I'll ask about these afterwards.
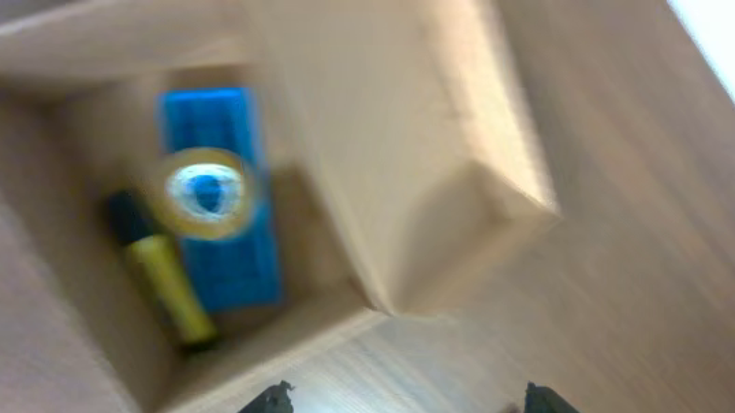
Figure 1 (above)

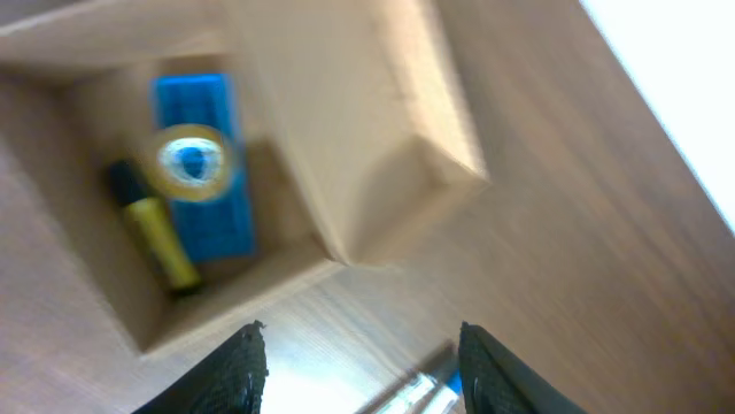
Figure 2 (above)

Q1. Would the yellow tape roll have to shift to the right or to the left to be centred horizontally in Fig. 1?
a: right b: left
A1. a

